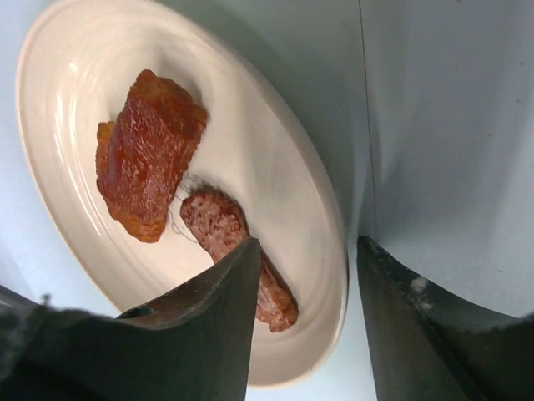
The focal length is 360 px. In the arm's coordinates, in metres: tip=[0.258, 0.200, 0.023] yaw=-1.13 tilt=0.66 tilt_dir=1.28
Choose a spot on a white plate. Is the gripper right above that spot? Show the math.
White plate: pixel (97, 39)
Where the gripper would land: (315, 236)
Offset right in the picture: about -0.099 m
Offset up in the picture: about 0.076 m
Picture right, in the arm's axes = (cos(yaw), sin(yaw)) = (cos(-1.13), sin(-1.13)) = (0.427, -0.904)
Picture up, in the arm's axes = (-sin(yaw), cos(yaw)) = (0.904, 0.427)
Move = offset right * picture right + offset up * picture up = -0.099 * (0.427, -0.904) + 0.076 * (0.904, 0.427) = (0.026, 0.122) m
Goal = tip + move = (0.258, 0.200) + (0.026, 0.122) = (0.284, 0.322) m
Distance to move = sqrt(0.026^2 + 0.122^2) = 0.125 m
Lined up (within 0.02 m)? 0.125 >= 0.02, so no
